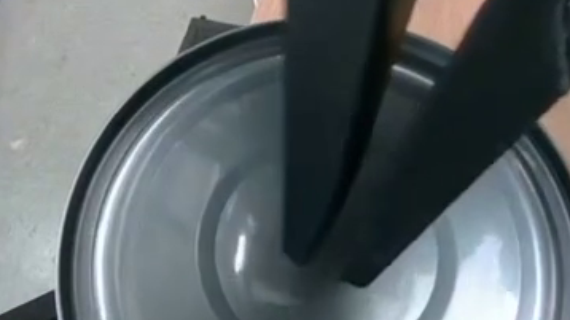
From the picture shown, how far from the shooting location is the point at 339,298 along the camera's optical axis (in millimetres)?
83

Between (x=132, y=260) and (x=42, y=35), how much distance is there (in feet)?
4.74

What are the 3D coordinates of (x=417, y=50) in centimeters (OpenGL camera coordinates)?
(2.2, 1.8, -8.8)

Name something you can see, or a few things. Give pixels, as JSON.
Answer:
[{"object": "silver-topped tin", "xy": [320, 268]}]

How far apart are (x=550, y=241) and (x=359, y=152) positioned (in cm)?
4.1

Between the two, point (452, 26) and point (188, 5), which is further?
point (188, 5)

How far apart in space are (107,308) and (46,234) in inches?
46.94

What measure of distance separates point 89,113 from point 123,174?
4.107 ft

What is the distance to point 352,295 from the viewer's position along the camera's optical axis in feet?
0.27

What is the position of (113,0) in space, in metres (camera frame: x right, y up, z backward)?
(-0.448, 0.414, -1.365)

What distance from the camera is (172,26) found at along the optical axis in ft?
4.32

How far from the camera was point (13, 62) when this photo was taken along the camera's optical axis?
1329 millimetres

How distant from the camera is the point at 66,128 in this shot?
48.92 inches

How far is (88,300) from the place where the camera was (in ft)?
0.27

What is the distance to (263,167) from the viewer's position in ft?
0.29

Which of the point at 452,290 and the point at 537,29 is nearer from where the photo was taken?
the point at 537,29

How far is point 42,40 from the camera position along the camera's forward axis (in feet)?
4.41
